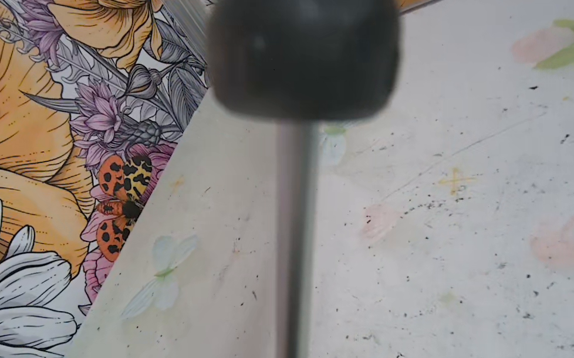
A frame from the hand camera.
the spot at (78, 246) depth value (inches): 19.6
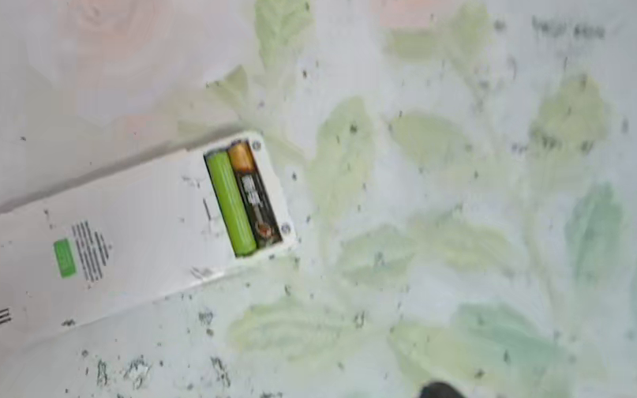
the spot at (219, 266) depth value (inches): 9.1
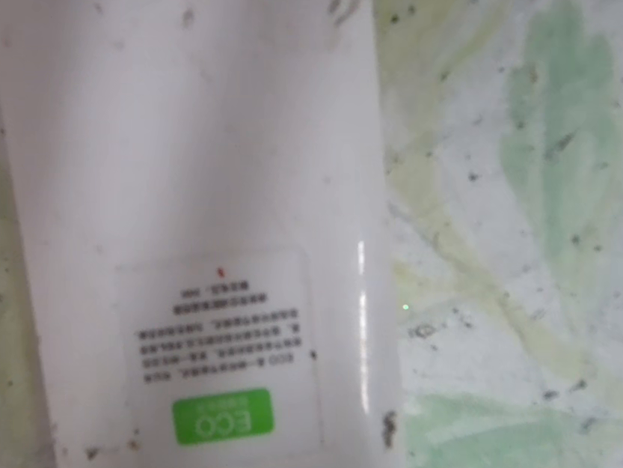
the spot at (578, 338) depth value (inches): 3.9
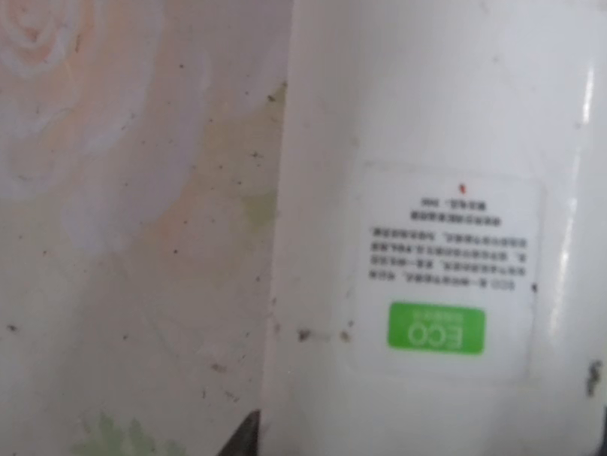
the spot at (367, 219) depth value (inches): 3.1
